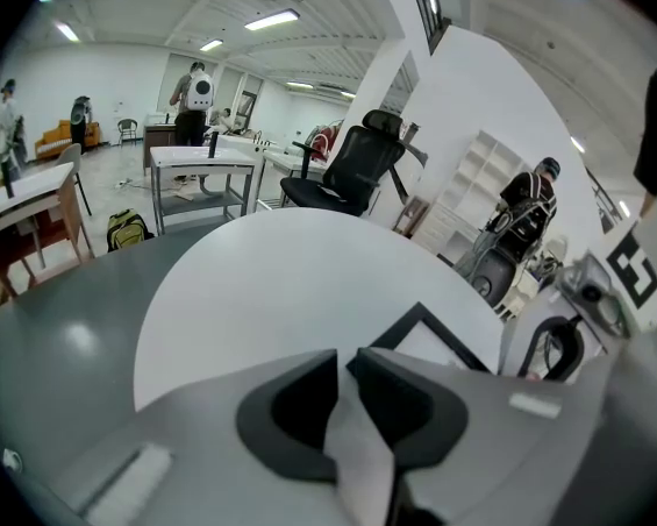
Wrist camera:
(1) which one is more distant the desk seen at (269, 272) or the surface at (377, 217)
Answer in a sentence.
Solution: For the desk seen at (269, 272) versus the surface at (377, 217), the deeper object is the surface at (377, 217).
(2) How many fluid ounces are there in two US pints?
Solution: There are 32 US fluid ounces in two US pints.
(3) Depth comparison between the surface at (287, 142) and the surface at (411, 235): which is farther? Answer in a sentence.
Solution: Between the surface at (411, 235) and the surface at (287, 142), the one that lies farther from the camera is the surface at (287, 142).
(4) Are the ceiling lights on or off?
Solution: They're on
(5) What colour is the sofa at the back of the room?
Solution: Orange
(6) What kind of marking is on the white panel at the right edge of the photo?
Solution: It has a bold, blocky black-and-white pattern made of square shapes.
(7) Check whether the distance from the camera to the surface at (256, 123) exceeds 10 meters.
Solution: no
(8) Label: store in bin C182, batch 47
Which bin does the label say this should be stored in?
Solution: Bin C182
